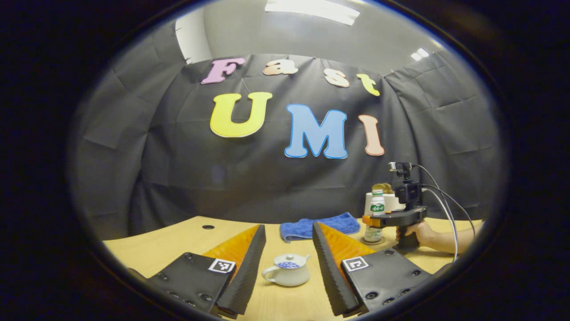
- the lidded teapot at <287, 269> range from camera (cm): 19.5
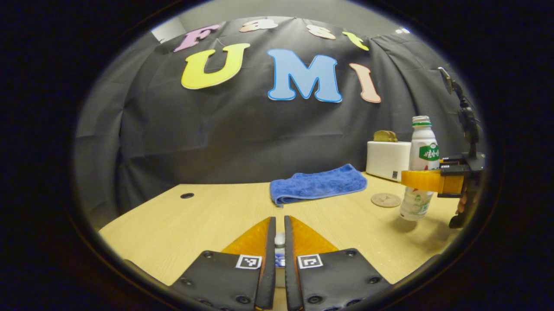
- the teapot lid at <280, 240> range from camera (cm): 9.1
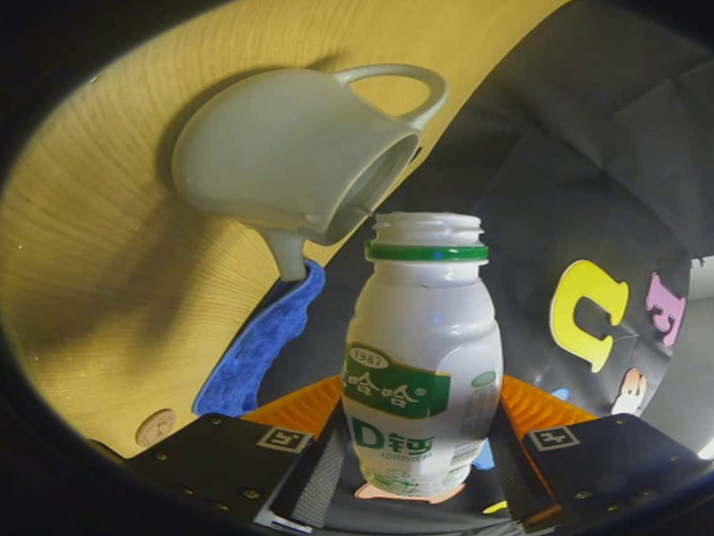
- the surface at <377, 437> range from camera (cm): 8.7
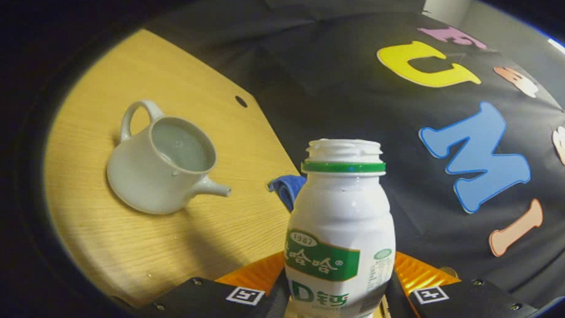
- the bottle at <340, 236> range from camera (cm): 7.0
